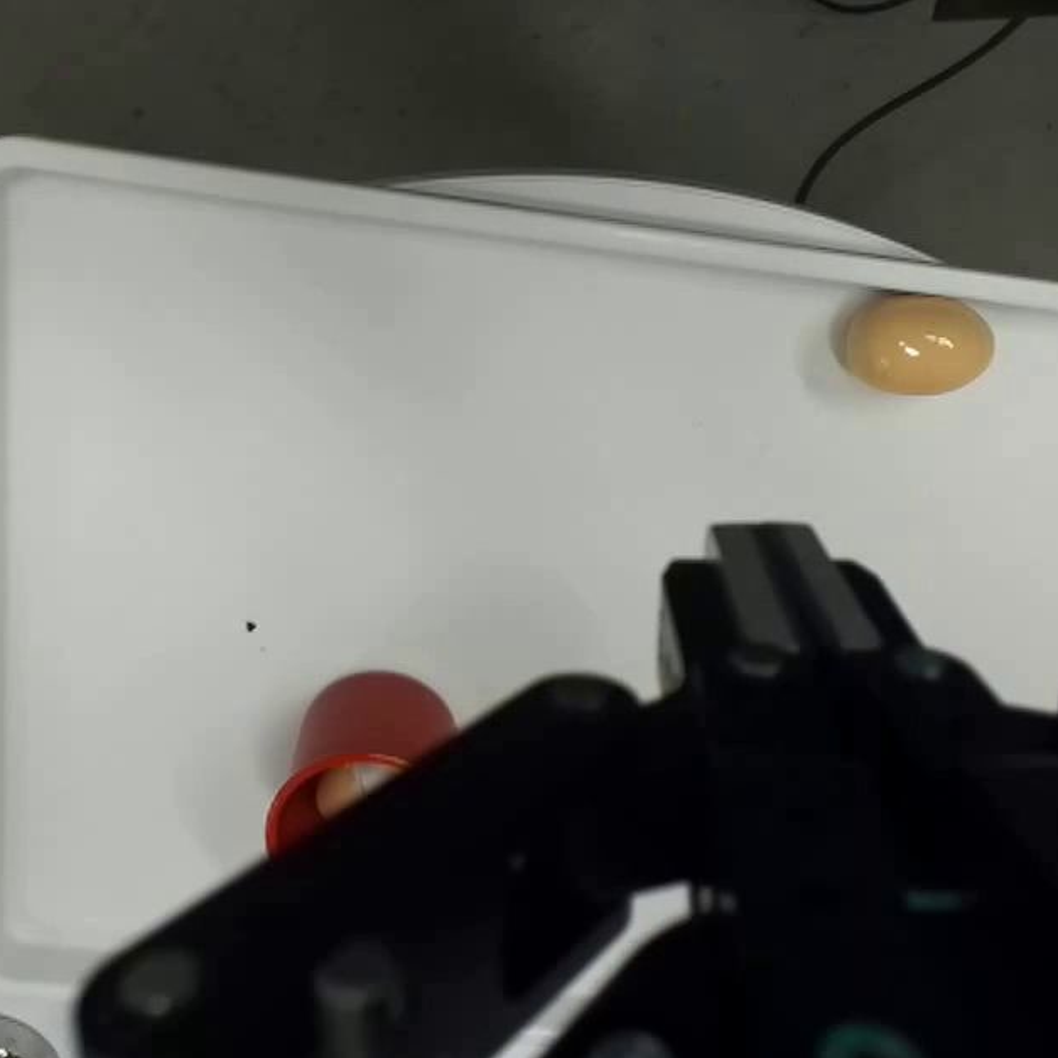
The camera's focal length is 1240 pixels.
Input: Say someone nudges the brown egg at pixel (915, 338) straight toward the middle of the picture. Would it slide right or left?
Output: Left
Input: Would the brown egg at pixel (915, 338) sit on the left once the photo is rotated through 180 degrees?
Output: Yes
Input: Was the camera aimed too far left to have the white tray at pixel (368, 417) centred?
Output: No
